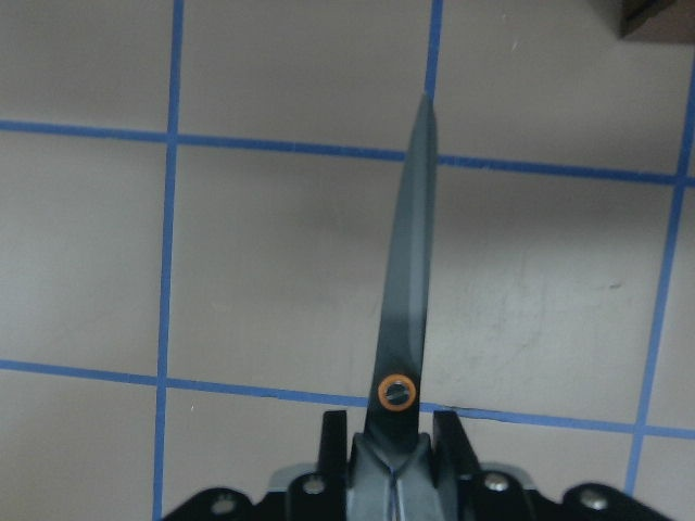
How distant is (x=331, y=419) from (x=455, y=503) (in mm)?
43

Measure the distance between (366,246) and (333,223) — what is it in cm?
3.9

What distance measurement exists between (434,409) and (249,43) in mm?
396

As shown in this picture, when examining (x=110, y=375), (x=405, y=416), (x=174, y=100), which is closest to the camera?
(x=405, y=416)

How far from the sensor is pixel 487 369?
49.3 centimetres

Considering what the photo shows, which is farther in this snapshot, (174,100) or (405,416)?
(174,100)

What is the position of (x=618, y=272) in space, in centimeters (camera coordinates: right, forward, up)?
(25.2, 47.6, -1.3)

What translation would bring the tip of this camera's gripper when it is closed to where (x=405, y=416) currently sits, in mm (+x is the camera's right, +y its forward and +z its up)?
(3, -19, 14)

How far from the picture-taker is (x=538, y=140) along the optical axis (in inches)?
18.33

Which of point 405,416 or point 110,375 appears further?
point 110,375

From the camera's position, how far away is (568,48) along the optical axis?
455mm

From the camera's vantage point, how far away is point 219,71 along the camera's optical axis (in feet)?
1.554

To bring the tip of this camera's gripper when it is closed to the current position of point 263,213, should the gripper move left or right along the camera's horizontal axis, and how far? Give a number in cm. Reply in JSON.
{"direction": "left", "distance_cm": 9.8}

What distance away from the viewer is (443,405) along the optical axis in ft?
1.639

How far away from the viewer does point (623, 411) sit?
1.611 feet

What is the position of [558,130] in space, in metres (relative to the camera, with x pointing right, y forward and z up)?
(0.191, 0.464, 0.119)

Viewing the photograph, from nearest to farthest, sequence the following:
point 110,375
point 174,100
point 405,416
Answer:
point 405,416
point 174,100
point 110,375

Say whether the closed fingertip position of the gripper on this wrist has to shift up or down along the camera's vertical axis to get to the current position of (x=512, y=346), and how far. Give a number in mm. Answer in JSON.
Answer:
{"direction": "down", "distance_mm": 27}

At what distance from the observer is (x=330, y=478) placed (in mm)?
116

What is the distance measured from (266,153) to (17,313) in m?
0.305

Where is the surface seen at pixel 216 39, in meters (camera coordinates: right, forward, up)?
(-0.127, 0.471, 0.206)

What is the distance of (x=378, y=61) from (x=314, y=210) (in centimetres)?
15.0

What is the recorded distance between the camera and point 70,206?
1.627 feet

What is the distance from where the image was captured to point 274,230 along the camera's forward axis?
1.602 ft

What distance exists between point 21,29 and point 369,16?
1.096ft

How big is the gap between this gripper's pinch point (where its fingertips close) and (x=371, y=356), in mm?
339
